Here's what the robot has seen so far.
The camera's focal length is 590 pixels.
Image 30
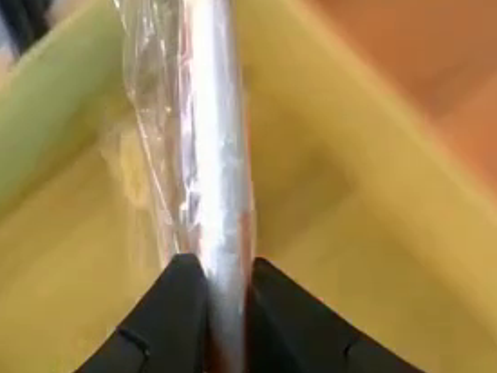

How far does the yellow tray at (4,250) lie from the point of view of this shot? The distance from the camera to the yellow tray at (4,250) is 21.7 centimeters.
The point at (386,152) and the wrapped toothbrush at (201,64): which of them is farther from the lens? Looking at the point at (386,152) and the wrapped toothbrush at (201,64), the one further back is the point at (386,152).
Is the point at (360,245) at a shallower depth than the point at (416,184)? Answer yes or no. No
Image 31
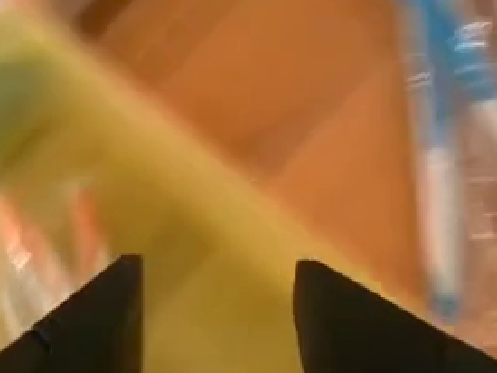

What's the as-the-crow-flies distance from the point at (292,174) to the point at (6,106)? The distance of the point at (292,174) from the point at (6,106) is about 10.3 centimeters.
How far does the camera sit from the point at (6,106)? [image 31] Looking through the camera, the point at (6,106) is about 18.7 centimeters away.
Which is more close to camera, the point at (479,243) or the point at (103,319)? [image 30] Of the point at (479,243) and the point at (103,319), the lower depth value goes to the point at (479,243).
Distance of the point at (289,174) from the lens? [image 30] Along the camera's viewing axis, the point at (289,174) is 22.3 centimeters out.
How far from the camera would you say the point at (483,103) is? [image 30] The point at (483,103) appears at a camera distance of 22.4 centimeters.
